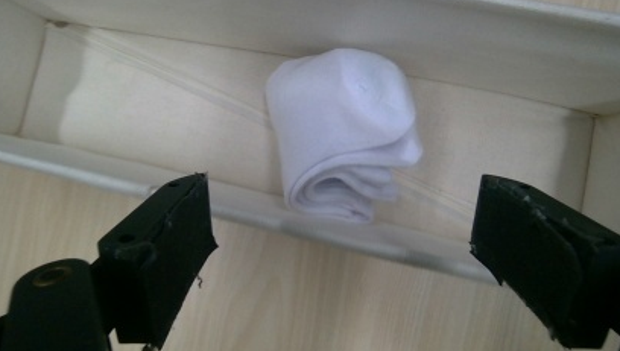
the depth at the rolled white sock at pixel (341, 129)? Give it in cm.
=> Around 18.9 centimeters
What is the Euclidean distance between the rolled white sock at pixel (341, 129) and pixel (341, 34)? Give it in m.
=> Around 0.052 meters
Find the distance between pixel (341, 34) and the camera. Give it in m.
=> Around 0.179 meters
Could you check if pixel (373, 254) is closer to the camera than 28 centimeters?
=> Yes
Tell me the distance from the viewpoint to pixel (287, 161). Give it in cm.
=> Around 20.6 centimeters
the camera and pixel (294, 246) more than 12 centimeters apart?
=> Yes
